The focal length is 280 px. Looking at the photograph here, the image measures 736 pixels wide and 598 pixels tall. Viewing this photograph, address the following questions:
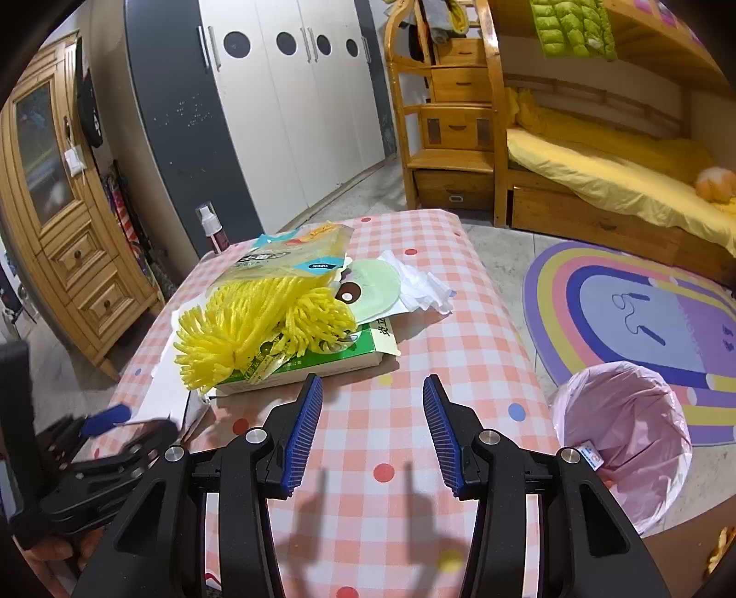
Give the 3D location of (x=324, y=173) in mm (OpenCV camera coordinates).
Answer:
(-300, -878, 1622)

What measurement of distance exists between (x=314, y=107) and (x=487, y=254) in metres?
1.32

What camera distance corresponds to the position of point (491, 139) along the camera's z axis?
118.9 centimetres

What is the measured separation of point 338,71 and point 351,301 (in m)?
2.05

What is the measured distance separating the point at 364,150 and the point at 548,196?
4.887 ft

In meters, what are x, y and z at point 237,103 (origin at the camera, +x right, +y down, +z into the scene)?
(-0.615, -0.953, 0.921)

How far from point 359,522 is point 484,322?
0.610 feet

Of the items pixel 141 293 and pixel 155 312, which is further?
pixel 155 312

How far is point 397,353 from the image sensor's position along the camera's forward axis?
20.6 cm

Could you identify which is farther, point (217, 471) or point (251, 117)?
point (251, 117)

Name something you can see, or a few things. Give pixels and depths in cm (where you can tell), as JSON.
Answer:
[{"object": "green box", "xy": [322, 364], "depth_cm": 19.7}, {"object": "pale green disc", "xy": [373, 290], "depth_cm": 23.0}, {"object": "clear snack wrapper", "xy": [294, 262]}, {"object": "pink liner", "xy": [621, 432]}, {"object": "checkered table", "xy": [413, 349], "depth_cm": 22.3}]

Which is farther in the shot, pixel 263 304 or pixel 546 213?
pixel 546 213

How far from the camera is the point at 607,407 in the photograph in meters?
0.34

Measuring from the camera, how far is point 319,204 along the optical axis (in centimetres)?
166.2

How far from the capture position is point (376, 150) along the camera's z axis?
2112 millimetres

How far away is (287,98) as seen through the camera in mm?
1162

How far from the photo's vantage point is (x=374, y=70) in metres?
1.75

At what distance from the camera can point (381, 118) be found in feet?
6.75
